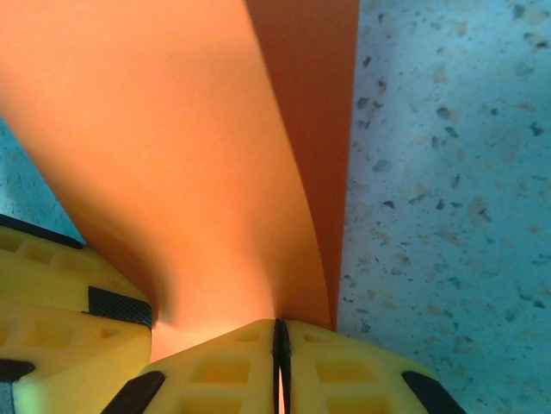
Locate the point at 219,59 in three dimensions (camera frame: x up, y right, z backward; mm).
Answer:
(35, -14, -79)

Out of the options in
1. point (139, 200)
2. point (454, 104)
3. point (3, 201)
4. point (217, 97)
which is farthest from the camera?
point (3, 201)

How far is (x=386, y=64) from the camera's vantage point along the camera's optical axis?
65 millimetres

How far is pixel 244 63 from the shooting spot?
3.01 inches

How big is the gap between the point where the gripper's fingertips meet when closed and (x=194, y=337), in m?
0.036

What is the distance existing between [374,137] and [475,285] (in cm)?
3.6

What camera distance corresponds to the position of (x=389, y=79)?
2.57 inches

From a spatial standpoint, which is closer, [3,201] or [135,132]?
[135,132]

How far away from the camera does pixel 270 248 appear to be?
8.6cm

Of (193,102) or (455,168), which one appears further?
(193,102)

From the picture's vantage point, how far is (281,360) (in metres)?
0.080

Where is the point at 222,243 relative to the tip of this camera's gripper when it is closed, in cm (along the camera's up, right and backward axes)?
(2.5, -1.6, 0.0)

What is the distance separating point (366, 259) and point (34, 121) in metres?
0.120

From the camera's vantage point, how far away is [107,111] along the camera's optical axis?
0.100 m

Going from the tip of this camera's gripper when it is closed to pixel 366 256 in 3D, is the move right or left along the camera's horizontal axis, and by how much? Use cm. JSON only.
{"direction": "right", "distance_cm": 1.9}

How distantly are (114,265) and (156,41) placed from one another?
0.260ft

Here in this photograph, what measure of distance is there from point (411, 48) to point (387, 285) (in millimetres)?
49

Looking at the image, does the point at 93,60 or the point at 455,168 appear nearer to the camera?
the point at 455,168

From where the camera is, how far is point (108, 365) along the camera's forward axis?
9.0 cm

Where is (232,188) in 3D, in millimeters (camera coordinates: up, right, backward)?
(6, -11, -86)

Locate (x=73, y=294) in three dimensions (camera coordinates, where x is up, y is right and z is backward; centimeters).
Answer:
(-2.7, -6.4, -10.6)

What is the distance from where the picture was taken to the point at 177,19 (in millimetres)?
81

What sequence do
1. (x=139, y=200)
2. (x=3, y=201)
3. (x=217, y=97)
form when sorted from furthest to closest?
1. (x=3, y=201)
2. (x=139, y=200)
3. (x=217, y=97)

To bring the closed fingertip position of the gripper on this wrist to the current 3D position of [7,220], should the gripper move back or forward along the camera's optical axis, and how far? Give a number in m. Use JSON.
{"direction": "forward", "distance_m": 0.023}

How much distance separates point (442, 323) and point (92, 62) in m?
0.114

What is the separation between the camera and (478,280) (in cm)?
6.7

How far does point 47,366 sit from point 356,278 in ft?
0.242
